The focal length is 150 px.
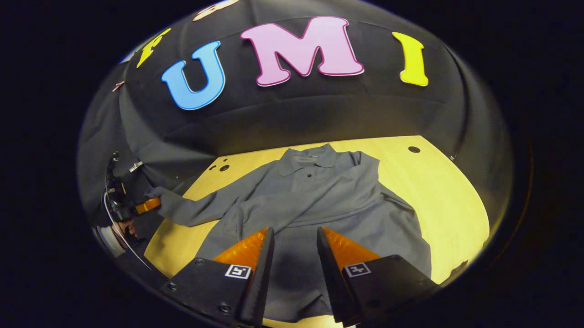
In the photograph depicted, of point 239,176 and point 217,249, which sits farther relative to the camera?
point 239,176

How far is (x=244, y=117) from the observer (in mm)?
547

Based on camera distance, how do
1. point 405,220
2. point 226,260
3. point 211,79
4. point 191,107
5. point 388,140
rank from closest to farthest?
point 226,260 < point 405,220 < point 211,79 < point 191,107 < point 388,140

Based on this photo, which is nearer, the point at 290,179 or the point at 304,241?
the point at 304,241

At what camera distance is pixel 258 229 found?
0.312 m

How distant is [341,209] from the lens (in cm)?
31.0

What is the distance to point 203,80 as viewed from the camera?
392 mm

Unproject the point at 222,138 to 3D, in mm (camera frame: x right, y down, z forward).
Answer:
(-337, -162, 641)

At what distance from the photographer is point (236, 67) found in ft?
1.213

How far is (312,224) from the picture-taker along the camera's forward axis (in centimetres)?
30.8

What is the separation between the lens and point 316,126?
1.915 ft

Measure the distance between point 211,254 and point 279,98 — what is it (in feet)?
1.926

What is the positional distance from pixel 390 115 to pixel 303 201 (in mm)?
545

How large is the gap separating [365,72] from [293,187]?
1.710ft

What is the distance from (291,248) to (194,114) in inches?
27.00

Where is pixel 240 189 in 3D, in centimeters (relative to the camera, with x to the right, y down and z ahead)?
(-18.3, 8.6, 48.8)

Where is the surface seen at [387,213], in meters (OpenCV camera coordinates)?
(0.224, 0.123, 0.279)

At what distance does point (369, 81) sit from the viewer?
1.279ft

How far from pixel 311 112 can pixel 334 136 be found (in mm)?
170

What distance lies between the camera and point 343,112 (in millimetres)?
517

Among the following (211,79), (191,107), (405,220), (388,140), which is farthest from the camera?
(388,140)

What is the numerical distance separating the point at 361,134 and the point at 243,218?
60.1 centimetres

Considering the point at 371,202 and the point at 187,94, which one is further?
the point at 187,94
